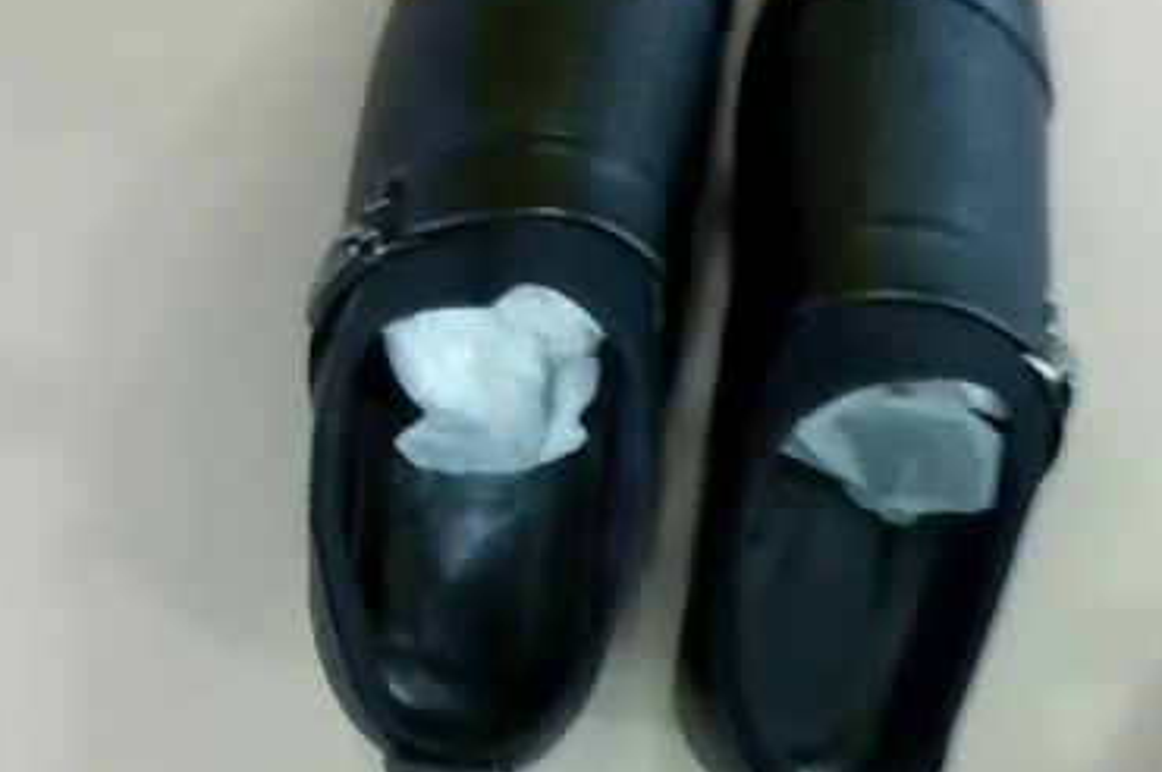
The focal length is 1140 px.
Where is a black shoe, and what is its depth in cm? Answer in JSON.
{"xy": [893, 114], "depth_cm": 24.8}
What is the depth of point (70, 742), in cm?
31.0
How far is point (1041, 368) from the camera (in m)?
0.236
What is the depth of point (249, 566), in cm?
30.8
